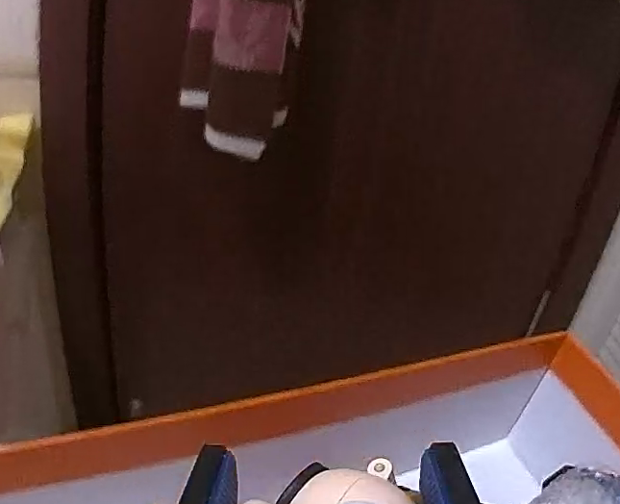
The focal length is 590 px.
Depth order question: does the spot at (35, 102) come after the spot at (356, 326) going away from the camera? True or false?
false

Depth to the spot at (58, 128), please.
roughly 637 millimetres

the depth at the spot at (159, 377)?
roughly 882 millimetres

What distance separates the spot at (349, 264) from the camera?
roughly 811 millimetres

